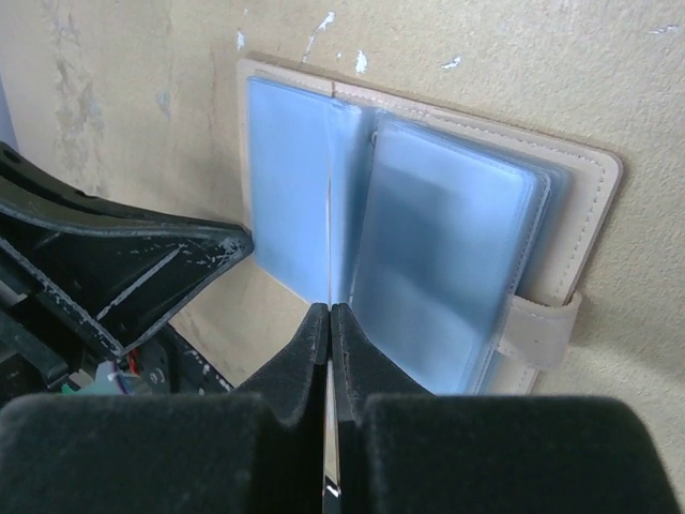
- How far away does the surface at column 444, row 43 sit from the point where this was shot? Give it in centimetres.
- Roughly 14.4 cm from the viewpoint.
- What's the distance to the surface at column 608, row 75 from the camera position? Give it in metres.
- Around 0.117 m.
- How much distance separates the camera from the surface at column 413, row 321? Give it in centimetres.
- Roughly 16.8 cm from the viewpoint.
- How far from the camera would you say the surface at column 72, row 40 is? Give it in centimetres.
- Its depth is about 32.6 cm.
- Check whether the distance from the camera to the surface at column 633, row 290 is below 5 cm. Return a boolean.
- false
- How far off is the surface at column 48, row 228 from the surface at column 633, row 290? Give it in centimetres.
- Close to 21.2 cm.
